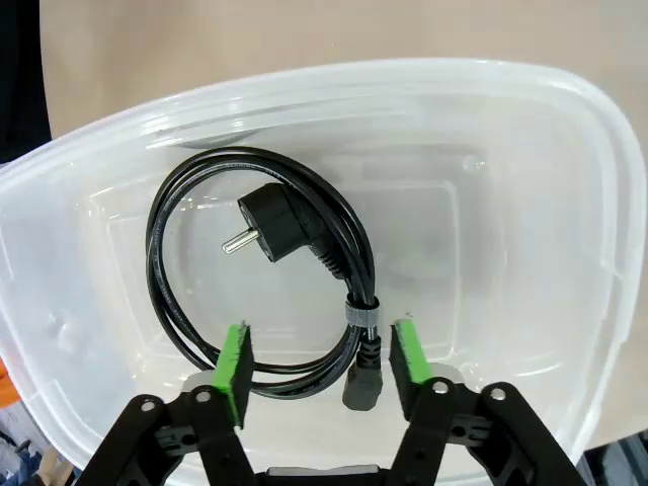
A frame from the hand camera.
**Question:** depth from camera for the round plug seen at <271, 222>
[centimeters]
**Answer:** I'd say 17.4 centimeters.

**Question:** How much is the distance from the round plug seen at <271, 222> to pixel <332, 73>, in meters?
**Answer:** Approximately 0.094 meters.

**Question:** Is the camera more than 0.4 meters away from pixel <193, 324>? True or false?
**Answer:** false

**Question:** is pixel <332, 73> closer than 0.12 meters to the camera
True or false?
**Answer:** true

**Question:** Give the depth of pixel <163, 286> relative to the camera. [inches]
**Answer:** About 8.7 inches from the camera.

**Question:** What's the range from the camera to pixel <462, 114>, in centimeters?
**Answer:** Depth: 18.8 centimeters.

